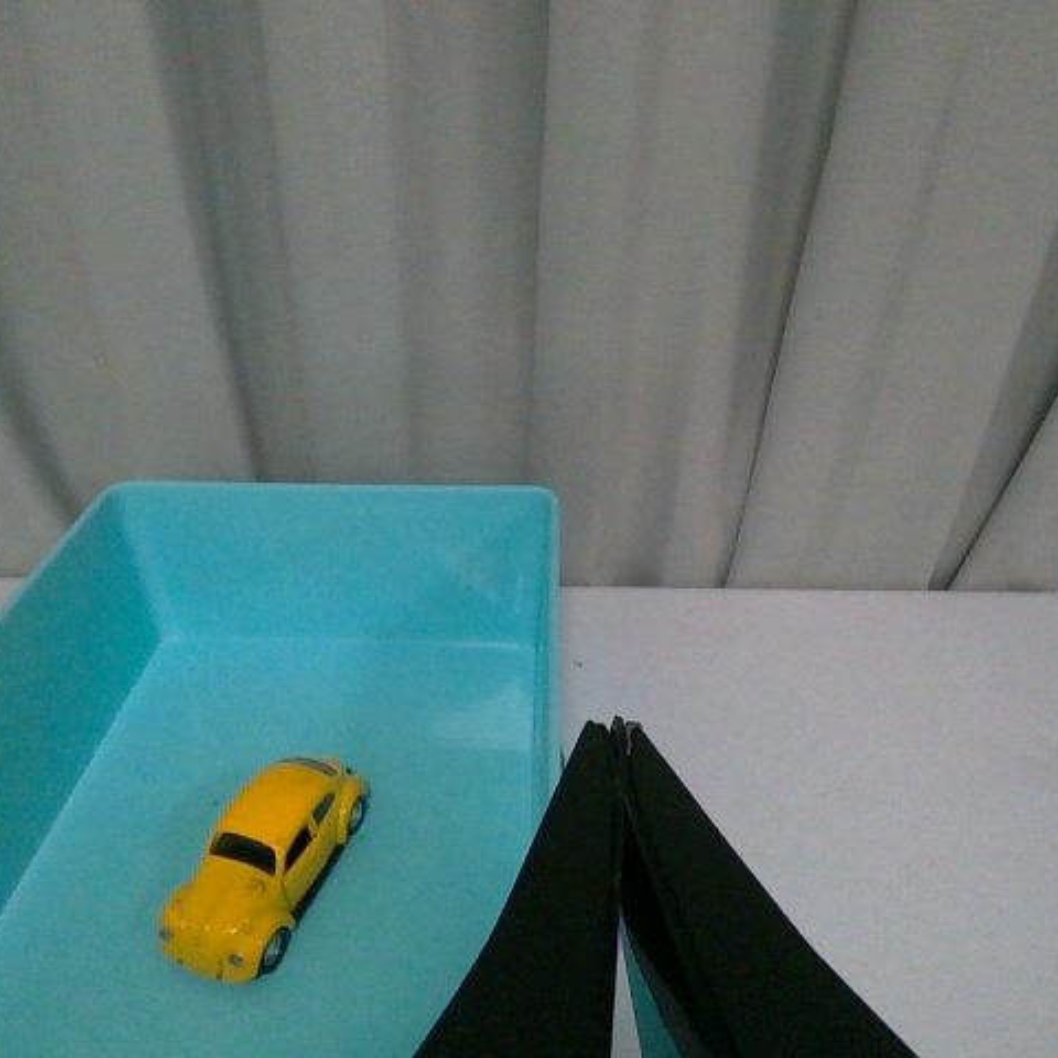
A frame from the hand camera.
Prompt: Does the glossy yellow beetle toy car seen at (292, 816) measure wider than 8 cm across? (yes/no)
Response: No.

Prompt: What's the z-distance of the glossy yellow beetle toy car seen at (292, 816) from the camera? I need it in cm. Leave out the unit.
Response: 35.7

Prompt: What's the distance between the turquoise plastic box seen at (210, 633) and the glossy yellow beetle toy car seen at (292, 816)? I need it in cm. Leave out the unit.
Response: 19.5

